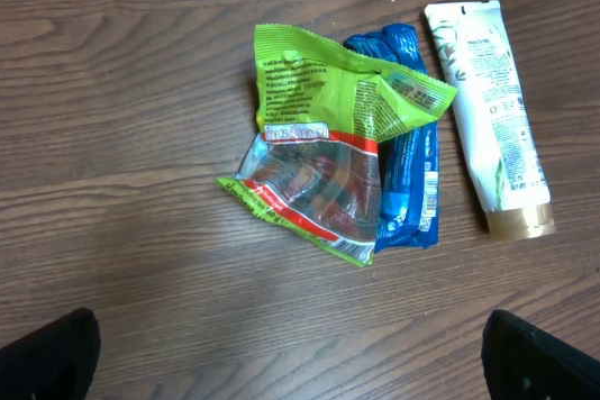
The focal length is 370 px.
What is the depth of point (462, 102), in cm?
30.6
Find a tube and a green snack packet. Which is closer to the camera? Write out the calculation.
Tube: pixel (465, 21), depth ≈ 31.6 cm
Green snack packet: pixel (343, 99), depth ≈ 24.7 cm
Compare the depths: 24.7 < 31.6
Answer: green snack packet
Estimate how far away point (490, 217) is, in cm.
30.9
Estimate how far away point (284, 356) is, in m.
0.29
